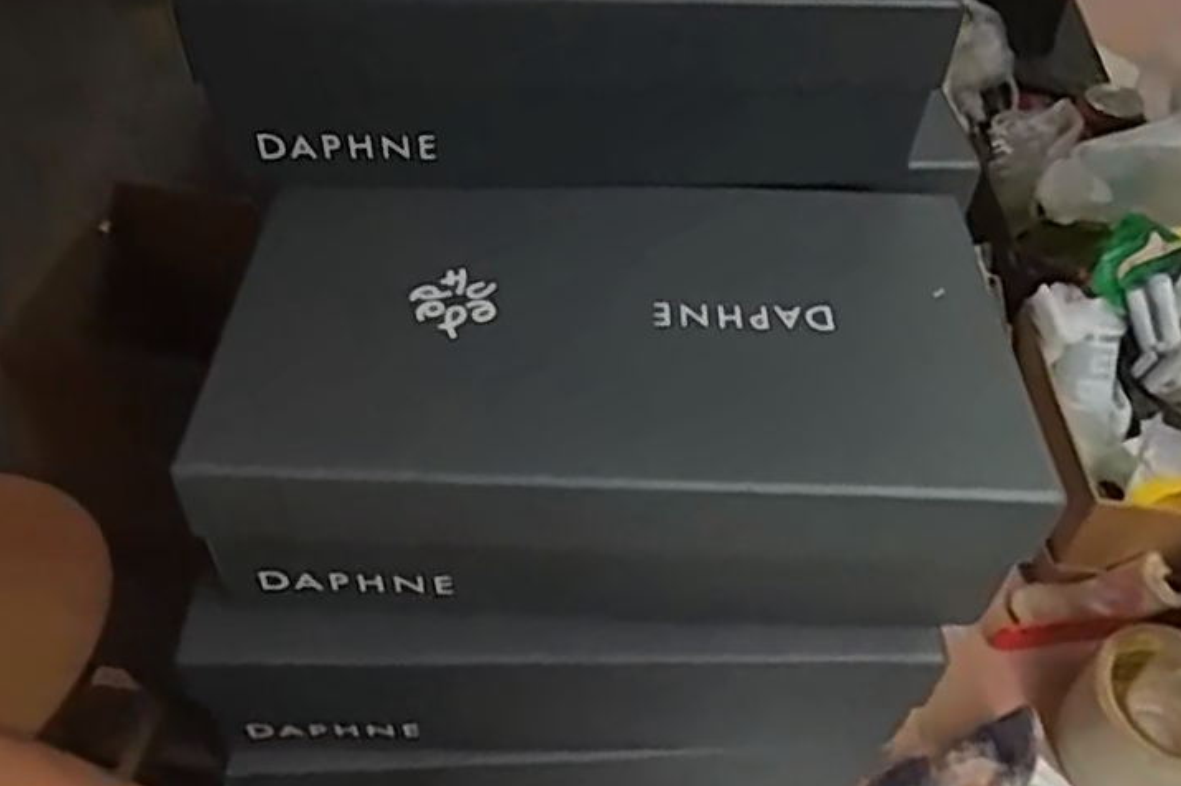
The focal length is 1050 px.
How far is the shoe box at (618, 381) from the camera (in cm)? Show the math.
Edges: (178, 446), (1057, 478)
Actual size ~ 36.6 cm
Size in the image = sqrt((1057 - 178)**2 + (478 - 446)**2) = 880 px
Depth = focal length * actual size / size in the image = 1050 * 36.6 / 880 = 43.7 cm
